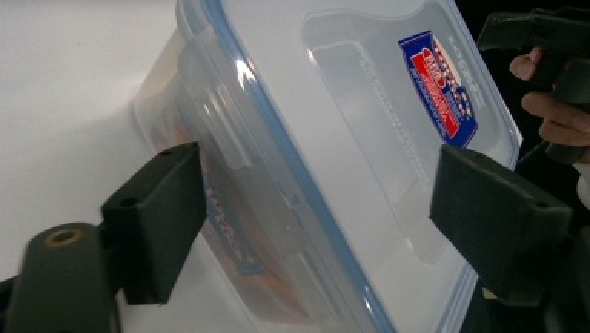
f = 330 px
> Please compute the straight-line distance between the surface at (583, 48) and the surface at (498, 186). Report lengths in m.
About 0.249 metres
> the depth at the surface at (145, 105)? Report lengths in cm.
About 12.5 centimetres
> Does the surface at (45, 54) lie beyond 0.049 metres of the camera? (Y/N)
Y
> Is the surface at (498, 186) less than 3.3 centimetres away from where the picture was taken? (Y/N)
N
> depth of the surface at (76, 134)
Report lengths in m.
About 0.110 metres
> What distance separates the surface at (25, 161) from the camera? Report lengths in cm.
About 9.9 centimetres
